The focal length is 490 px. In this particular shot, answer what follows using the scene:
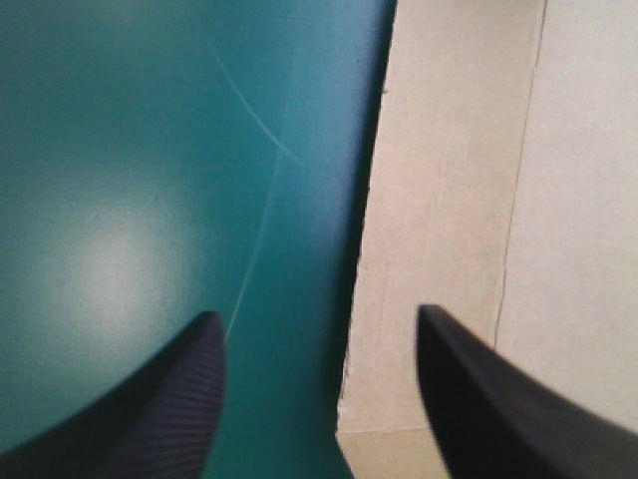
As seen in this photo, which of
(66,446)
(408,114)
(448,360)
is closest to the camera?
(66,446)

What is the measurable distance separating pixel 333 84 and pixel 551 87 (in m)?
0.128

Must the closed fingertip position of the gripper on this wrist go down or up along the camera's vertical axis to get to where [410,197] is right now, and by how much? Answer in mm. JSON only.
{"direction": "up", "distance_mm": 42}

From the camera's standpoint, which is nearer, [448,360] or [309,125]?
[448,360]

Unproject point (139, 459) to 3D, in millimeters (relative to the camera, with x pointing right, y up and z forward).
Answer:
(-23, -32, 66)

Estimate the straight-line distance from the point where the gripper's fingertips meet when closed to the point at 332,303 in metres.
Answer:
0.172

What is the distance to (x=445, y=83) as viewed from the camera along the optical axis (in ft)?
0.942

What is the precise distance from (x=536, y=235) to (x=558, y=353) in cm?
7.1

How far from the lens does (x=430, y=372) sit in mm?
107

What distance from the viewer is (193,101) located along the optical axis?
11.47 inches

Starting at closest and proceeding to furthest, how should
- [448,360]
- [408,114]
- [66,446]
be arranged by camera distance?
[66,446] → [448,360] → [408,114]

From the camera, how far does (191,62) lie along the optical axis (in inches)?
11.49

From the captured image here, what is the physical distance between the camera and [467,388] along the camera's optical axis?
0.086 meters

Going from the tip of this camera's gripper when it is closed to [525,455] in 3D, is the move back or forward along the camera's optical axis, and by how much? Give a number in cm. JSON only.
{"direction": "back", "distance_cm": 5.7}

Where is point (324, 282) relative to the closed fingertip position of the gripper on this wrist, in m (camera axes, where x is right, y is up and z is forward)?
(0.004, -0.009, 0.171)

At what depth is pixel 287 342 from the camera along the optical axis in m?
0.290

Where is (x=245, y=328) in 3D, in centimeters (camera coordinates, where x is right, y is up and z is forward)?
(-4.1, -6.7, 28.9)

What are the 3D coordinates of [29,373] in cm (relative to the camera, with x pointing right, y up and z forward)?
(-16.4, -9.1, 28.7)

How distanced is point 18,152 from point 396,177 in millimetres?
219

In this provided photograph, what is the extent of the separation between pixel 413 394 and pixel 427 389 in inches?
7.70

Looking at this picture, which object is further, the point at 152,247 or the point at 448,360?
the point at 152,247

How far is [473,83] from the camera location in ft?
0.950

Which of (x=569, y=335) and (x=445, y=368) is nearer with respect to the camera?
(x=445, y=368)

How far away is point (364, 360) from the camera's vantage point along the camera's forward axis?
28.9 cm

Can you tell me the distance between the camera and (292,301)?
0.290 metres

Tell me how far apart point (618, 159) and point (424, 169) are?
116 millimetres

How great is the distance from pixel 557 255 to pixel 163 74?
0.257m
